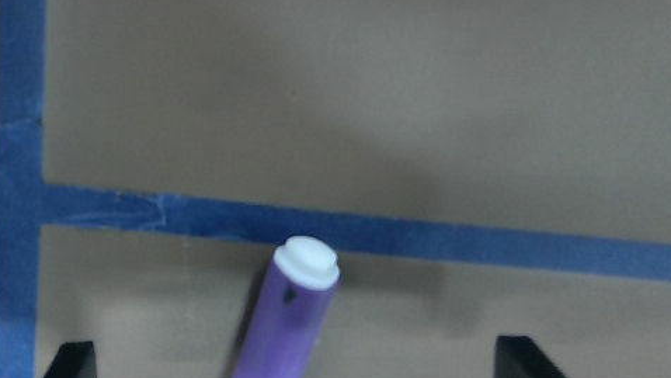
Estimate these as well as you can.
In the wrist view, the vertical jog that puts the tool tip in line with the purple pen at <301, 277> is 2.5 cm up.
